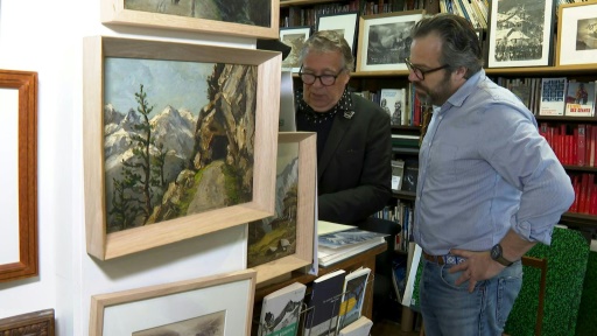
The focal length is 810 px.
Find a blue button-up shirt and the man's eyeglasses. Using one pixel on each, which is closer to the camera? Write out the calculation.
Blue button-up shirt: pixel (485, 173), depth: about 241.6 cm
Man's eyeglasses: pixel (322, 78), depth: about 297.4 cm
Depths: 241.6 < 297.4
Answer: blue button-up shirt
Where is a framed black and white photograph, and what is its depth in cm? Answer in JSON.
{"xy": [385, 40], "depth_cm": 426.4}
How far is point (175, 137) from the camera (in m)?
1.642
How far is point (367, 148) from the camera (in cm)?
301.8
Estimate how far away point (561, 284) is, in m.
3.359
